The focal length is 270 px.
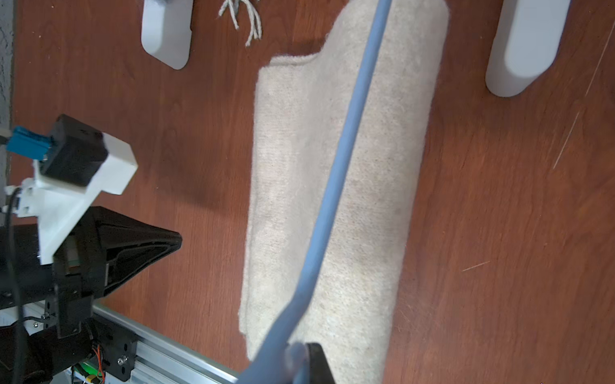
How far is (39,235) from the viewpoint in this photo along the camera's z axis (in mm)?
200

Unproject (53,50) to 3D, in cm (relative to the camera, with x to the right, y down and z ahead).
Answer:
(-41.4, -21.4, 44.7)

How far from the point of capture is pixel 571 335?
0.232 metres

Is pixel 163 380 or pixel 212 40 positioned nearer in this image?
pixel 212 40

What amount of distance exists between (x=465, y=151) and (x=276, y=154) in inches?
6.92

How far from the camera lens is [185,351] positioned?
1.205ft

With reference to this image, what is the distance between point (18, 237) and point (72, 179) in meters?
0.064

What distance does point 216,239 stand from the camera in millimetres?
348

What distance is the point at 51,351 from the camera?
14.23 inches

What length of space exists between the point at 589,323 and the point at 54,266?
423 millimetres

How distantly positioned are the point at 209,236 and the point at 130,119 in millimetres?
202

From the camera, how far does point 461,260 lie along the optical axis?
259 mm

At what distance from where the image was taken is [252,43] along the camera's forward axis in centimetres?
33.0

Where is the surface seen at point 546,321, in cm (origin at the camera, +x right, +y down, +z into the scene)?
(21.0, 10.7, 23.8)

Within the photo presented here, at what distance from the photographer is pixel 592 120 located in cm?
23.0

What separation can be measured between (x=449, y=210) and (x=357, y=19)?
191mm

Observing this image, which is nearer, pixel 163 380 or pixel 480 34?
pixel 480 34

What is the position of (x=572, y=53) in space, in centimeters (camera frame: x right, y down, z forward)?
(21.9, -10.6, 23.4)

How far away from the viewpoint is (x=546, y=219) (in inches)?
9.39

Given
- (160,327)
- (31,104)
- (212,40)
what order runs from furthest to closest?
(31,104)
(160,327)
(212,40)

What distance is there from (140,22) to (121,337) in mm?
426

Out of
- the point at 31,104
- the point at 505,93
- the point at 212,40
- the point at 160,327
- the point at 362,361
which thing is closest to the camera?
the point at 362,361
